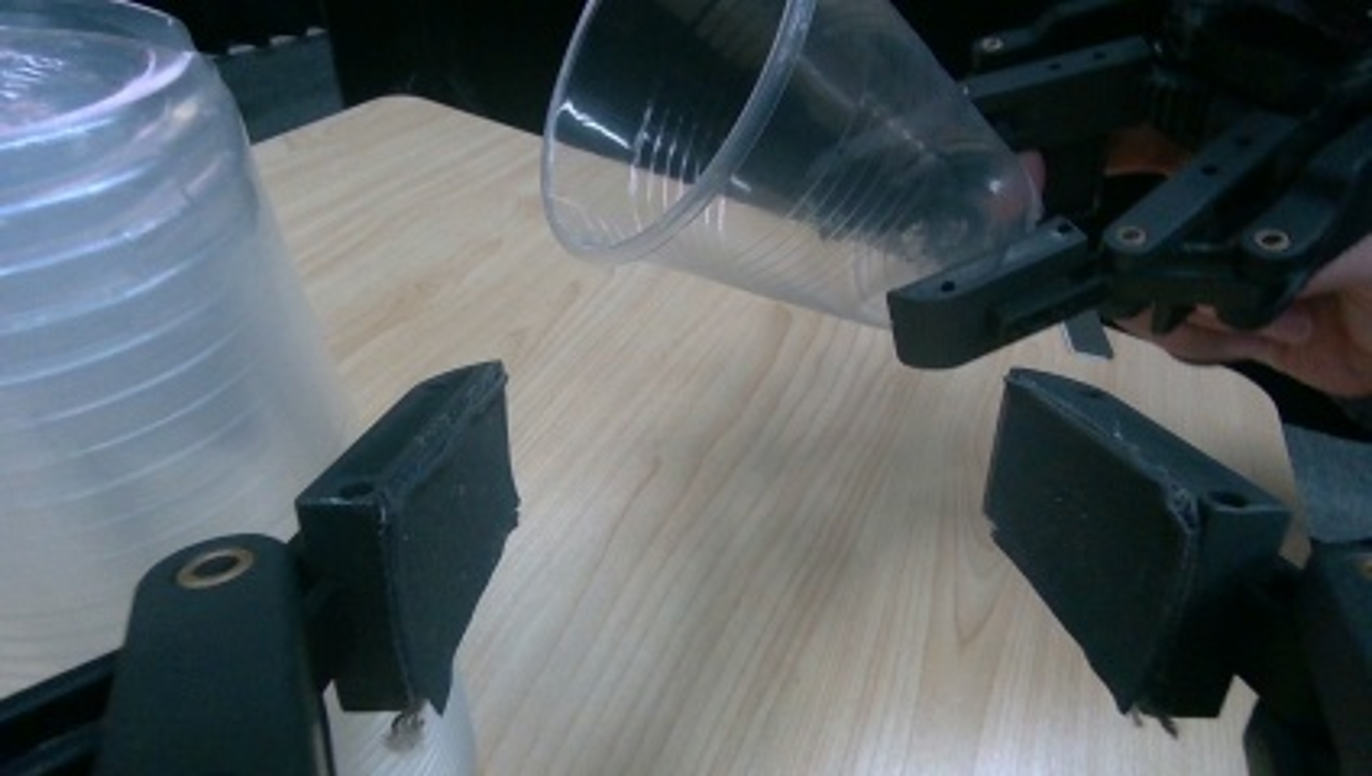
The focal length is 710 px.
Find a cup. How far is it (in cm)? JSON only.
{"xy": [778, 160], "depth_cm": 10.3}
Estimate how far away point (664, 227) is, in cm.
10.5
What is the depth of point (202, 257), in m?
0.07
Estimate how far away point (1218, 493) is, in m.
0.07
